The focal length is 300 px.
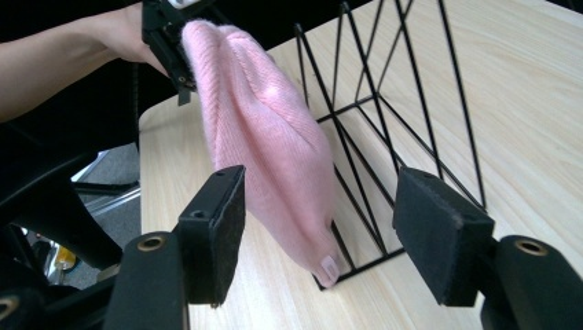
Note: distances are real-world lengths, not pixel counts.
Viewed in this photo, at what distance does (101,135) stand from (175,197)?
3.565 ft

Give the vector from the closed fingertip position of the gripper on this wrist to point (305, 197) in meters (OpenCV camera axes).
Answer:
(0.000, 0.014, 0.075)

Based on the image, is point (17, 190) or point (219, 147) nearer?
point (219, 147)

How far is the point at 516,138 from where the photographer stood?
296mm

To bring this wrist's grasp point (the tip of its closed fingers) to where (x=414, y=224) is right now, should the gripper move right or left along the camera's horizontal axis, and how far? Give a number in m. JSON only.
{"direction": "right", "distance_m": 0.028}

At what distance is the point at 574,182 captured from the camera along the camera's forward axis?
10.15 inches

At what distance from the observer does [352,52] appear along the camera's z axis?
0.45 meters

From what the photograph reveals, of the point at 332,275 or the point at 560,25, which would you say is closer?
the point at 332,275

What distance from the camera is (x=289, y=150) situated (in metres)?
0.17

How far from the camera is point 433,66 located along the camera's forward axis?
385 mm

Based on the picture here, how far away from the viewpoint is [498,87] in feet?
1.11

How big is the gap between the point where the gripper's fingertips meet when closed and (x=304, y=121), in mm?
70

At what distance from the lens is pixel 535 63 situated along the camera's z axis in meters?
0.34

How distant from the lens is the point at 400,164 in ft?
1.04

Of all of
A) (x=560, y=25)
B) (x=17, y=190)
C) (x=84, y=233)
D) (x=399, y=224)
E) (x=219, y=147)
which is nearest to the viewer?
(x=399, y=224)

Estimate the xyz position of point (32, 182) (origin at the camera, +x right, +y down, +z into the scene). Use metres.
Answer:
(-0.350, 0.023, 0.401)

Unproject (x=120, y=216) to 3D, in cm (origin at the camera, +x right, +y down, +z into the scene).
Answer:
(-75.7, 22.9, 131.8)

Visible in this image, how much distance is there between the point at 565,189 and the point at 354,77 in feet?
0.85

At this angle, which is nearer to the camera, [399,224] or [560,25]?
[399,224]

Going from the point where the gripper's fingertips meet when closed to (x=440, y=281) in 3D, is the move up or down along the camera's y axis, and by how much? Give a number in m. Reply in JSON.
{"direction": "down", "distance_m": 0.023}

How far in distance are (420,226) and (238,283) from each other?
24.0 centimetres

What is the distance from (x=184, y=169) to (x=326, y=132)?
0.19 meters

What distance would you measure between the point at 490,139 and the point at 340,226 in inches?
6.99

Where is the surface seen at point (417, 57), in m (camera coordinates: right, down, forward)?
(0.172, -0.147, 0.405)

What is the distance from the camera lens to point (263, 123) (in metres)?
0.17

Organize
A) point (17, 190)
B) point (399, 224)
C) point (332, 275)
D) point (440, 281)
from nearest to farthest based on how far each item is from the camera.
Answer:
point (440, 281) < point (399, 224) < point (332, 275) < point (17, 190)

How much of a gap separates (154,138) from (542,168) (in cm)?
48.1
